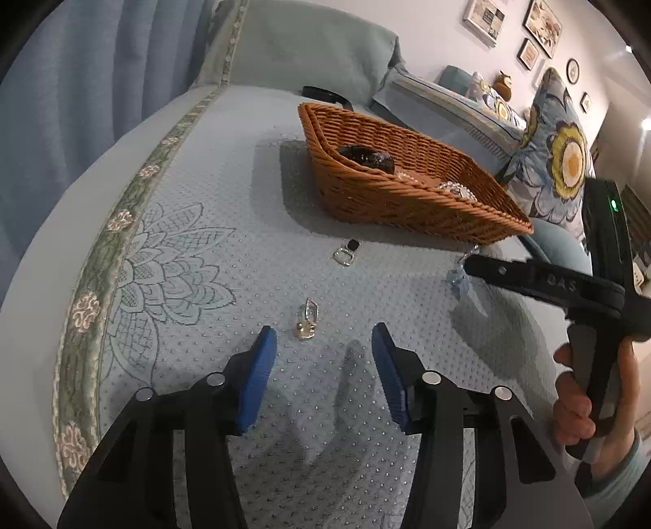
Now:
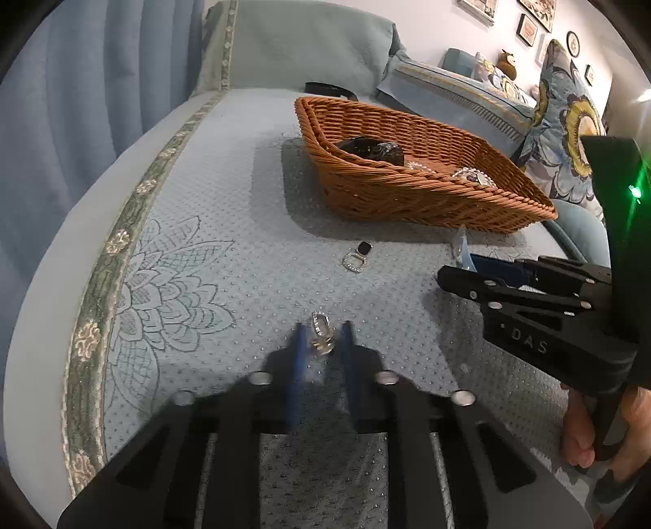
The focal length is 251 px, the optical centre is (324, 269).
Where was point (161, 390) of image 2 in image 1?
[161, 361]
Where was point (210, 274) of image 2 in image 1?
[213, 256]
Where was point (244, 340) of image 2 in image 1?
[244, 316]
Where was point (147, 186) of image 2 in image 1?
[150, 170]
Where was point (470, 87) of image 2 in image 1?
[463, 106]
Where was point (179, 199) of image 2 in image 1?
[182, 186]
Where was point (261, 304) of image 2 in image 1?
[260, 285]
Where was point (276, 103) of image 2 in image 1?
[275, 104]
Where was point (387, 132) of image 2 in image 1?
[379, 143]
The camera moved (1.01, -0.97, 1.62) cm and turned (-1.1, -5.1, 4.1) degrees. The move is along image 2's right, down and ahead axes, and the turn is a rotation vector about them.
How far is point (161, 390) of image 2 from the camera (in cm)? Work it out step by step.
In image 1: (161, 361)
Lens distortion: too large to triangulate
Depth by eye ≈ 9.2 cm
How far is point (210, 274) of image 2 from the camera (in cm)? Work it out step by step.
In image 1: (213, 256)
Lens distortion: too large to triangulate
Depth by eye ≈ 14.2 cm
